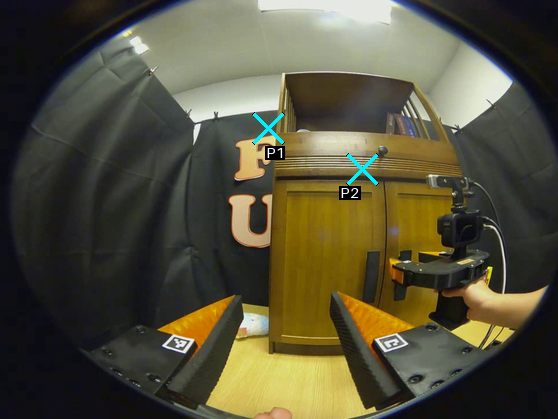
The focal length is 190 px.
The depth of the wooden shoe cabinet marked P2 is 44.0 centimeters.
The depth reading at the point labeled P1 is 111.4 centimeters.
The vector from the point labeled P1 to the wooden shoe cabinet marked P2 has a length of 87.9 centimeters.
